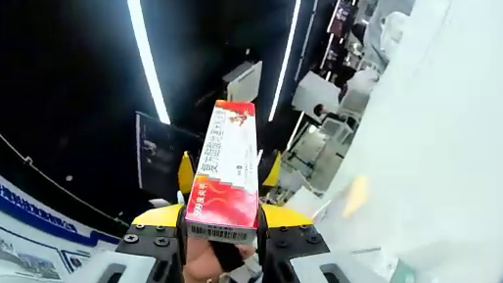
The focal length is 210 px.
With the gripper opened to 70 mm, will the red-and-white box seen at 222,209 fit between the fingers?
Yes.
